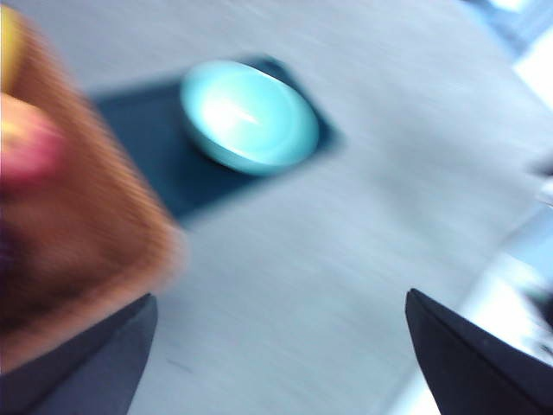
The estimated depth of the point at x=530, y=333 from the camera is 481 mm.
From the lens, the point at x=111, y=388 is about 96 mm away.
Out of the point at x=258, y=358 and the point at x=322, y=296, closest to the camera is the point at x=258, y=358.
